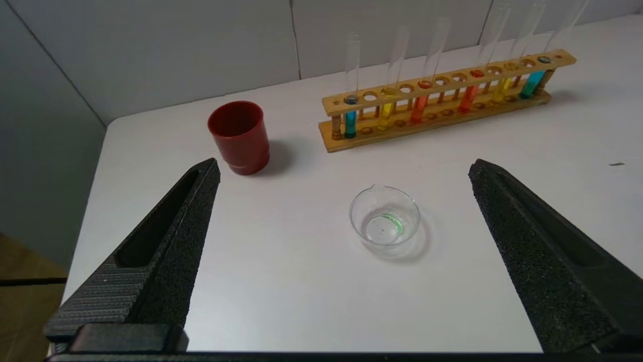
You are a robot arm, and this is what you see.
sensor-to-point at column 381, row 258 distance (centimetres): 41.3
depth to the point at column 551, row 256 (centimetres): 8.1
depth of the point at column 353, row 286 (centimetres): 39.4
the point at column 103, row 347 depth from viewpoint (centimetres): 6.0
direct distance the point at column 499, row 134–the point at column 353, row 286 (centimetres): 35.1
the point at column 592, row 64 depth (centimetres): 62.0
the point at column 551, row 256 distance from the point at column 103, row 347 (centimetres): 10.2
